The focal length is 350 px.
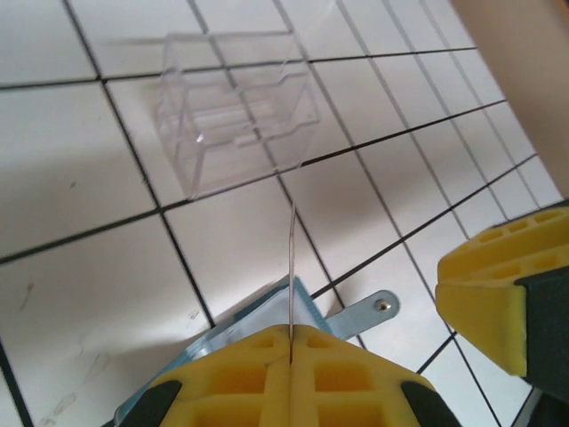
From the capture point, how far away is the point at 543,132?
0.577 metres

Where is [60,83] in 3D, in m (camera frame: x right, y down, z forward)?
(-0.143, -0.085, 0.225)

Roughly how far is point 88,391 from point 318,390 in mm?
163

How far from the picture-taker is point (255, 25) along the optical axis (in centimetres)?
33.3

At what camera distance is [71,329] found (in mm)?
185

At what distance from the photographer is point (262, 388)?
2.48 inches

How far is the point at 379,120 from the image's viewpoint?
0.380m

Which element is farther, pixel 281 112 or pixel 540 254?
pixel 281 112

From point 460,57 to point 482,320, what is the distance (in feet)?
1.763

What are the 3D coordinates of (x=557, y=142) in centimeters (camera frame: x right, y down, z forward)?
(44.9, -11.9, 56.8)

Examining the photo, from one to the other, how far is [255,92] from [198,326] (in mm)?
198

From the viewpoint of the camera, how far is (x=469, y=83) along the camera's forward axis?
1.727 feet

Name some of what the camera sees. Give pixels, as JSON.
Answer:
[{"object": "clear plastic box", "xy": [236, 112]}]

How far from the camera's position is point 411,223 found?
0.350 meters

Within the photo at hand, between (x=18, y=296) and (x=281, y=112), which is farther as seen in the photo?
(x=281, y=112)

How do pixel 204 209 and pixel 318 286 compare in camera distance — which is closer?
pixel 204 209

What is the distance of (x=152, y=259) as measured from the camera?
0.713ft

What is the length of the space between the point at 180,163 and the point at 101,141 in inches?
2.02
